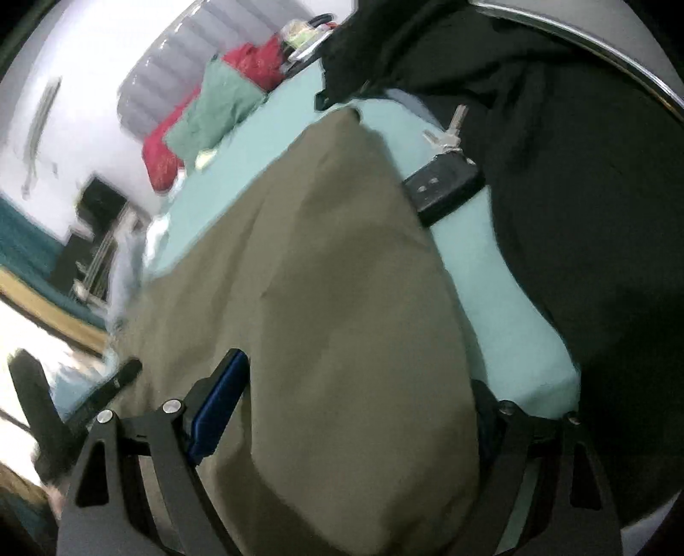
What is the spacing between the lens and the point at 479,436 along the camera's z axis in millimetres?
66

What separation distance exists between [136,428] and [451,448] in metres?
0.10

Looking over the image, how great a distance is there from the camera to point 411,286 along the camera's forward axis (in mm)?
111

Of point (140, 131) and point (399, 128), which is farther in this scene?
point (140, 131)

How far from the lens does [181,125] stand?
974 millimetres

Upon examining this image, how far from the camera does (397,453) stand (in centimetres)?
6.9

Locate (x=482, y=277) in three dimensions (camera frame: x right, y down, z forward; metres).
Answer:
(0.073, -0.003, 0.120)

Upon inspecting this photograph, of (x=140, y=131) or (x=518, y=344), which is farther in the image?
(x=140, y=131)

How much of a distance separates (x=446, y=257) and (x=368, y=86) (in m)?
0.25

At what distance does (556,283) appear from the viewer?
7.6 centimetres

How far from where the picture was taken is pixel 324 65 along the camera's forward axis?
32.1cm

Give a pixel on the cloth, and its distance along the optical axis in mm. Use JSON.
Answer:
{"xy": [334, 278], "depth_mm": 120}

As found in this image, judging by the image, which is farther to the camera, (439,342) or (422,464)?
(439,342)

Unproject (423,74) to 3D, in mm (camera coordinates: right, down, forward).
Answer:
(72, -180, 165)

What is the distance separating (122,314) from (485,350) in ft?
2.60

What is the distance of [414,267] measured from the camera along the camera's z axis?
0.382 feet

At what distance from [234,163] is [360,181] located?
518 mm

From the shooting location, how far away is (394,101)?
0.793ft
